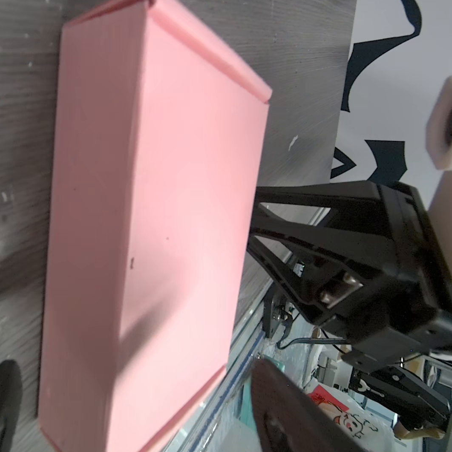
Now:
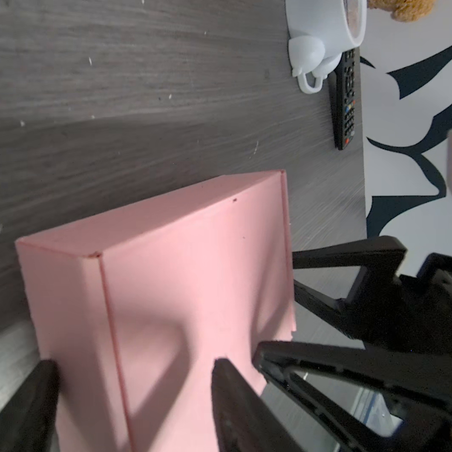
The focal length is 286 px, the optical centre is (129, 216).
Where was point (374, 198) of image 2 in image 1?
[356, 45]
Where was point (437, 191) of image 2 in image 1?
[412, 30]
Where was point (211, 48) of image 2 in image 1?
out of view
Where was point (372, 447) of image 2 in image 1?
moved
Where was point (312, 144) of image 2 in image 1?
out of view
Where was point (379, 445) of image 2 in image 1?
moved
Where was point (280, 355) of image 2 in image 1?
moved
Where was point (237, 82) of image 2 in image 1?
out of view
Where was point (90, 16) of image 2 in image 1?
out of view
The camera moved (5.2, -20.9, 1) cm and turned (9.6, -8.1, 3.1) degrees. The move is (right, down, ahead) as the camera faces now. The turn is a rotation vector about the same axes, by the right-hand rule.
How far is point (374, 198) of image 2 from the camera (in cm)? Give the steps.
Match in image 1: (356, 45)
Lens distortion: small, but non-square pixels can throw off triangulation
Depth by eye ≈ 51.0 cm
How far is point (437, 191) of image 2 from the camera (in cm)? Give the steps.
Match in image 1: (412, 30)
Lens distortion: small, but non-square pixels can throw off triangulation
Depth by eye ≈ 44.7 cm
